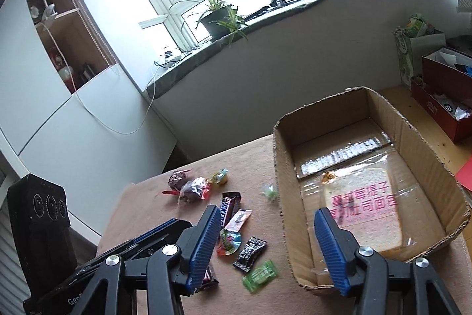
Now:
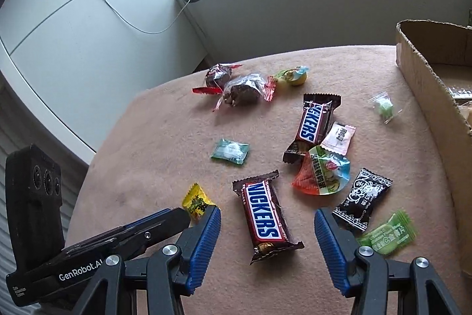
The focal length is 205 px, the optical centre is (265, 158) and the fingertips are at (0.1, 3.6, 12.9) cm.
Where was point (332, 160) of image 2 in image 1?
[231, 235]
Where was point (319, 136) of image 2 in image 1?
[225, 222]
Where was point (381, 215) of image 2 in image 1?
[259, 262]
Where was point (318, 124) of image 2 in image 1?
[226, 214]
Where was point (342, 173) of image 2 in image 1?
[235, 242]
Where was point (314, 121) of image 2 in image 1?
[224, 212]
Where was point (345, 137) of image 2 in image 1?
[241, 219]
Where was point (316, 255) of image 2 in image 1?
[227, 286]
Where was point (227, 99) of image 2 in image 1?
[182, 199]
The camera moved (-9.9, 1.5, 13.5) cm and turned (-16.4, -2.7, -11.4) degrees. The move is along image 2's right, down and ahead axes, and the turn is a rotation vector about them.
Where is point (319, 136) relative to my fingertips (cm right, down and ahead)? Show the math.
In image 1: (225, 222)
Lens distortion: small
With the camera's turn undone = (225, 222) rotated by (16.4, 2.7, 11.4) degrees = (231, 154)
Parallax in x = 231 - 319 = -88 px
Pixels from centre = 231 - 265 = -34 px
Depth = (focal length * move right - pixels from centre * move ahead) / parallax = (205 * (-9.9) - (-34) * 13.5) / (-88) = (-2029.5 - (-459)) / (-88) = -1570.5 / (-88) = 17.8 cm
Right of the camera = (x - centre x) * depth / focal length = (319 - 265) * 17.8 / 205 = 4.7 cm
Down from the camera = (y - centre y) * depth / focal length = (136 - 158) * 17.8 / 205 = -1.9 cm
From the fingertips = (right, down, depth) - fingertips = (4.7, -1.9, 17.8) - (0.1, 3.6, 12.9) = (4.6, -5.5, 4.9) cm
Is that point where the fingertips would close? no
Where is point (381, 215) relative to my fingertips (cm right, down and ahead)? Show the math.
In image 1: (259, 262)
Lens distortion: too large to triangulate
Depth ~ 12.9 cm
Right of the camera ~ 8.5 cm
Down from the camera ~ 4.2 cm
From the fingertips = (right, down, depth) - fingertips = (8.5, 4.2, 12.9) - (0.1, 3.6, 12.9) = (8.4, 0.6, 0.0) cm
Is that point where the fingertips would close? no
